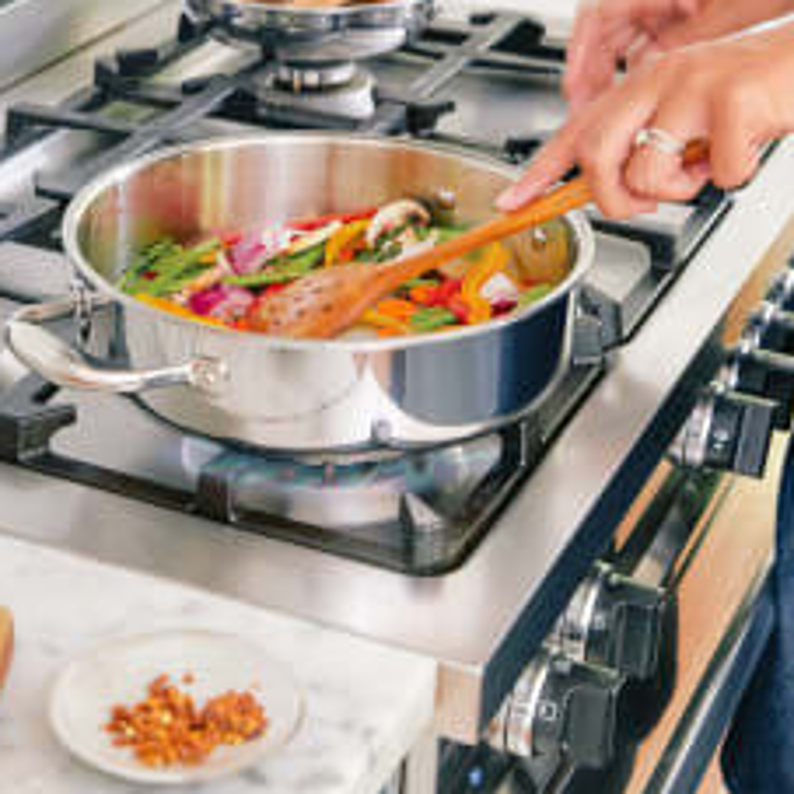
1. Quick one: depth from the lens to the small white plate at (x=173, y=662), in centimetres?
137.1cm
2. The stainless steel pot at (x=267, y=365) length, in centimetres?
27.3cm
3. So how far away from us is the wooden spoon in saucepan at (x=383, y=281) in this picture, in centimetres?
158.3cm
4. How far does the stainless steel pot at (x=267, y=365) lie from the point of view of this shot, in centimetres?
147.4cm
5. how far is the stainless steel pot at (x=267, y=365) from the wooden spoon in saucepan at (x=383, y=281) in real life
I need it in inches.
5.2in
